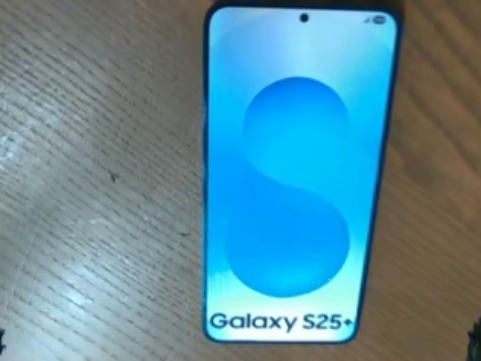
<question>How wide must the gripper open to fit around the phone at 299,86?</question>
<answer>7.4 centimetres or so.</answer>
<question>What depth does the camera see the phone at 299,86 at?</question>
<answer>Depth: 19.6 centimetres.</answer>
